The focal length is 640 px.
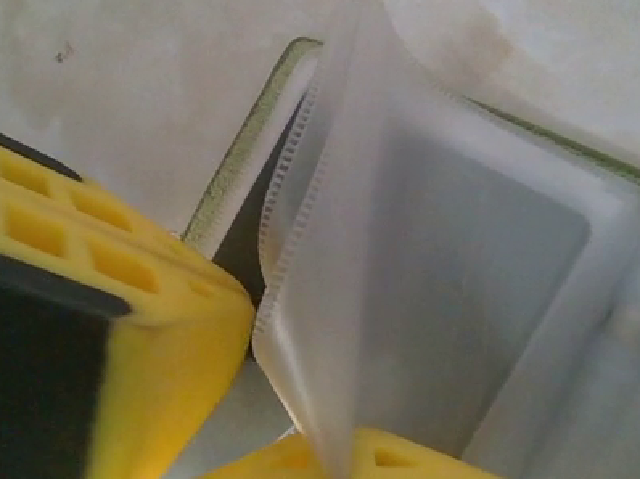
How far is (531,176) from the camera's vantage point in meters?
0.101

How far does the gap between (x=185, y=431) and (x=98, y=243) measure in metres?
0.030

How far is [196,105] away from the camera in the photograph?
13.5 centimetres

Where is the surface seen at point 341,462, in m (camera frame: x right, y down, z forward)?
(0.003, 0.027, 0.078)

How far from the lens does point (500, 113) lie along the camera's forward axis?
0.364ft

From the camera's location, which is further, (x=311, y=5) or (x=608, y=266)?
(x=311, y=5)

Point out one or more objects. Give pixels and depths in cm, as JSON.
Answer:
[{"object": "translucent pocket leaf", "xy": [349, 248], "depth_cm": 10.5}]

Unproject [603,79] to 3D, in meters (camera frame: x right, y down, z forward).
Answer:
(0.048, -0.027, 0.105)

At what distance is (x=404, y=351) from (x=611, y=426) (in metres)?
0.033

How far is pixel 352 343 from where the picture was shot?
0.104 m

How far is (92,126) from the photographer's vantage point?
0.476 ft

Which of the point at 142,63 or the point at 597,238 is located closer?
the point at 597,238

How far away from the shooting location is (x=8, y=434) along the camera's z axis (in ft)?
0.219

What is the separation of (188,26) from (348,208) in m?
0.063

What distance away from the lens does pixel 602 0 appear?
0.107 metres

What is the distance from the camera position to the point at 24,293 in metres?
0.061

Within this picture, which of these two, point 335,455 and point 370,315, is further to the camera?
point 370,315

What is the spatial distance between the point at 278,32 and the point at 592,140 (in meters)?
0.066
